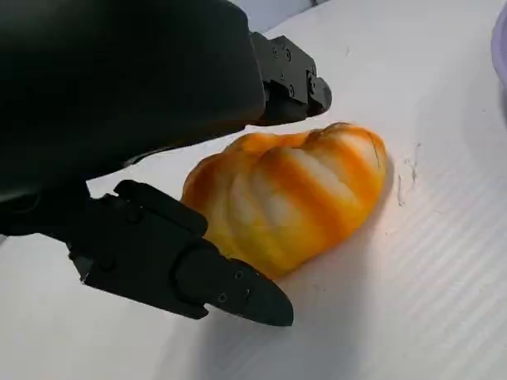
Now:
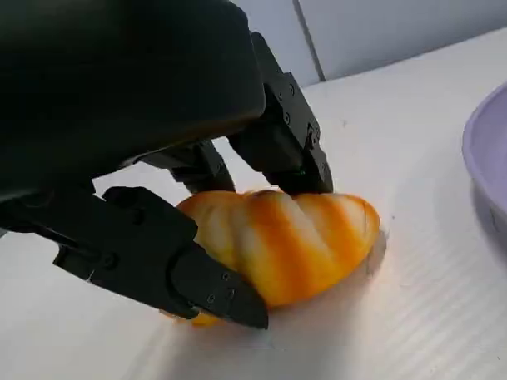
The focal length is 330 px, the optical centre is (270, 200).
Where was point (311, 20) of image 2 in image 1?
out of view
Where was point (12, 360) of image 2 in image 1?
[69, 343]
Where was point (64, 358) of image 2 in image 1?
[116, 337]
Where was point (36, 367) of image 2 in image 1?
[93, 348]
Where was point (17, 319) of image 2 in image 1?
[62, 306]
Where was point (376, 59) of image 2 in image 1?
out of view
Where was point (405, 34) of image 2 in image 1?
out of view
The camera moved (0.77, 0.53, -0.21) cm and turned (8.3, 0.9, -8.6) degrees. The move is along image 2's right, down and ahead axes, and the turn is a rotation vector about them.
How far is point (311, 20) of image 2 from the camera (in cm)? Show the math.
Same point in image 1: out of view, so can't triangulate
Depth by eye ≈ 41.0 cm
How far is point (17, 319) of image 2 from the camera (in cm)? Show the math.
Same point in image 1: (62, 306)
Lens distortion: small
With the camera's turn undone = (62, 306) rotated by (-8.3, -0.9, 8.6) degrees = (25, 327)
Parallax in x = 25 - 17 = 8 px, too small to triangulate
Depth by eye ≈ 24.7 cm
